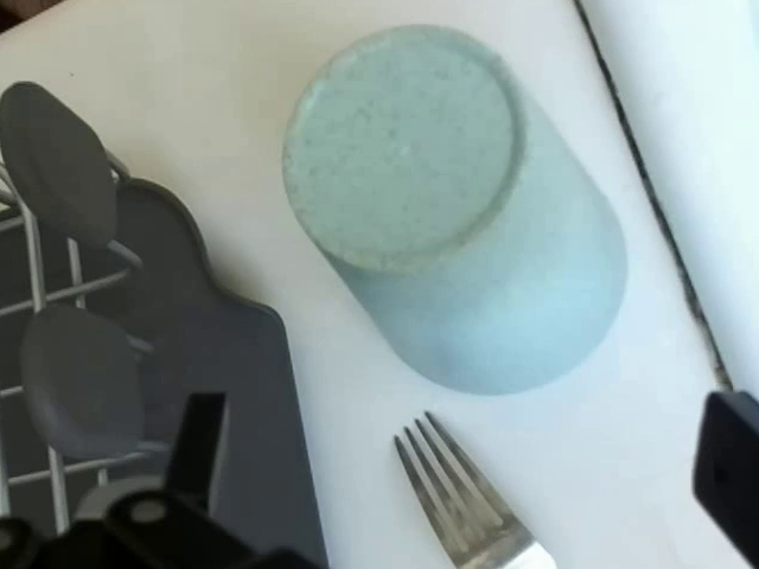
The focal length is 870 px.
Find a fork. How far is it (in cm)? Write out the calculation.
Position in the image: (480, 525)
Edge pixels: (442, 548), (503, 498)
Size in pixels = √((503 − 442)² + (548 − 498)²) = 79 px
Real size ≈ 2.7 cm
Depth = focal length × real size ÷ size in pixels = 870 × 2.7 ÷ 79 = 29.7 cm
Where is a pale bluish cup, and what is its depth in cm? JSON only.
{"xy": [415, 152], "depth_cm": 17.1}
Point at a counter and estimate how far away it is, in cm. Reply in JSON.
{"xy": [214, 69], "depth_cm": 35.4}
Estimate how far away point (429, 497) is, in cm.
30.1
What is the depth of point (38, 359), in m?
0.205
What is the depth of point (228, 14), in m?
0.355
